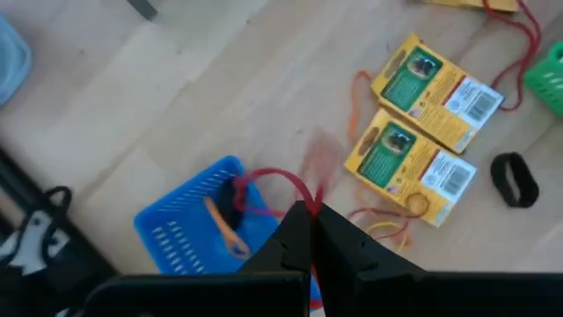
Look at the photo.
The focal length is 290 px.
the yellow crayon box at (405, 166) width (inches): 2.8
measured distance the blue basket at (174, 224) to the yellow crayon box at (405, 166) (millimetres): 241
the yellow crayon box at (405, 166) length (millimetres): 111
